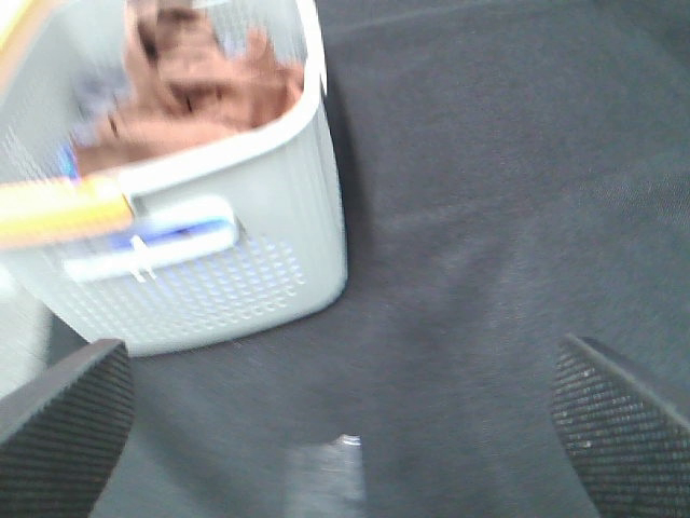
What distance is the spot at 608,251 from the camera at? Round it.
Answer: about 44 centimetres
Tell me the distance from the viewpoint to the grey perforated basket seen at 248,260. Round it.
Answer: about 37 centimetres
Measure how much further back the spot at 521,48 is relative to the spot at 265,378. Round it.
Answer: about 22 centimetres
